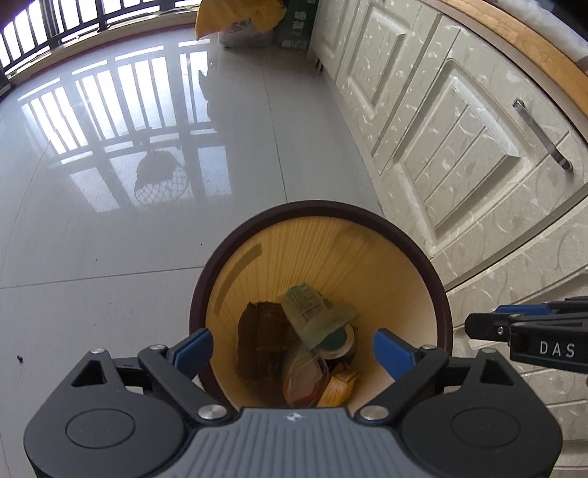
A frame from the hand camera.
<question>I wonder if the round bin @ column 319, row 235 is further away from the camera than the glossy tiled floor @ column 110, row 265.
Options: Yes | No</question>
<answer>No</answer>
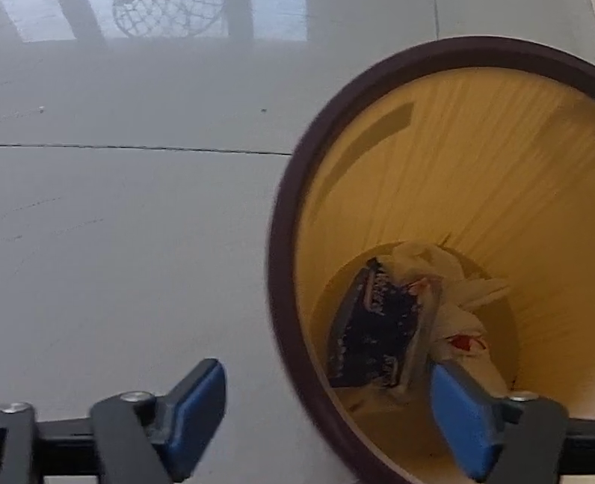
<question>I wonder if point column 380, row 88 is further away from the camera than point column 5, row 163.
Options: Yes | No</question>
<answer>No</answer>
